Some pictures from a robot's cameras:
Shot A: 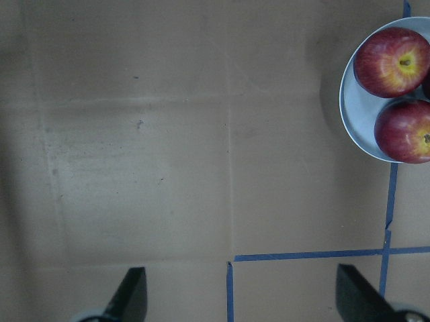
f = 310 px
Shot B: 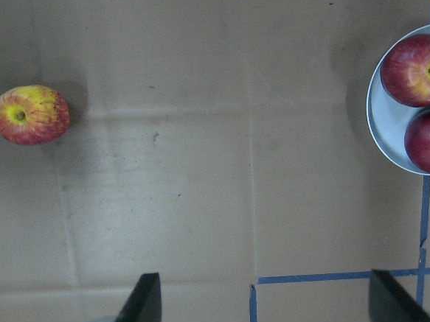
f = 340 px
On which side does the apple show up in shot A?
right

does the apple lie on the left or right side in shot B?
left

